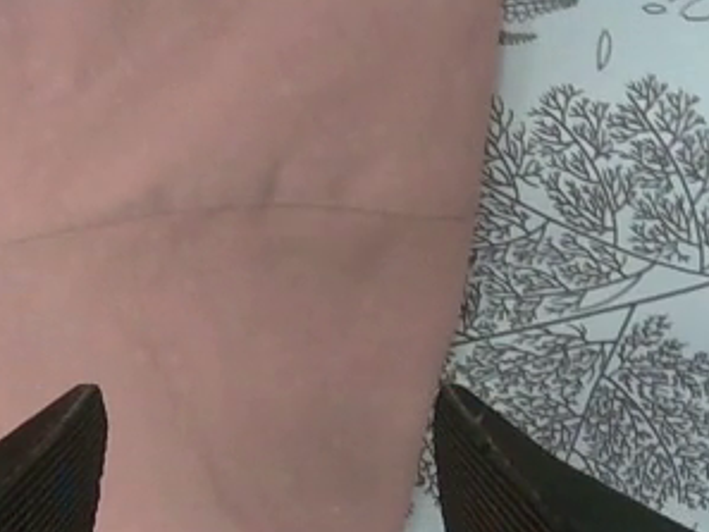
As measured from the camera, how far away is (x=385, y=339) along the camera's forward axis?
0.218 m

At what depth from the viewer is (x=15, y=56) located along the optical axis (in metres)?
0.212

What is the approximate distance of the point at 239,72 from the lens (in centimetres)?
20.5

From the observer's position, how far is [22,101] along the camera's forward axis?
21.5 cm

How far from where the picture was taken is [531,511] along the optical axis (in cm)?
9.5

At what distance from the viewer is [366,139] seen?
0.672 feet

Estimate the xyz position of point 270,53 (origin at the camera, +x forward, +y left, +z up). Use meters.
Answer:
(0.203, 0.018, 0.046)

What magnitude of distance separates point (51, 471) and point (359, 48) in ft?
0.392

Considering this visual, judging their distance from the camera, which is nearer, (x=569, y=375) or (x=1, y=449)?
(x=1, y=449)

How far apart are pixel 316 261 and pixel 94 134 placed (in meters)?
0.060

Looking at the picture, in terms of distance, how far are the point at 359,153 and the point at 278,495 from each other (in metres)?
0.090

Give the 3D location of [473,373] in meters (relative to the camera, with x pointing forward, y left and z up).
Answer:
(0.216, -0.027, -0.025)

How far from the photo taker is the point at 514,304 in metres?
0.210

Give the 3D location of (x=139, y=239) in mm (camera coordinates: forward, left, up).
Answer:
(221, 51, 6)

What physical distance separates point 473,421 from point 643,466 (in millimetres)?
105

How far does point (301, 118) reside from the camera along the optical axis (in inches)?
8.10

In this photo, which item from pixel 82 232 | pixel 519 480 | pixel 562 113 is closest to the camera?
pixel 519 480

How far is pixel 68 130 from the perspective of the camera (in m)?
0.216

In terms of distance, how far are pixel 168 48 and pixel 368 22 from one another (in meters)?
0.045

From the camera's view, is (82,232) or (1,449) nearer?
(1,449)

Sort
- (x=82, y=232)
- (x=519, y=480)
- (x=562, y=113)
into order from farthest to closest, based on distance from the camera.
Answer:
(x=82, y=232) > (x=562, y=113) > (x=519, y=480)

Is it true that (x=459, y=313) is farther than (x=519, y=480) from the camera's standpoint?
Yes
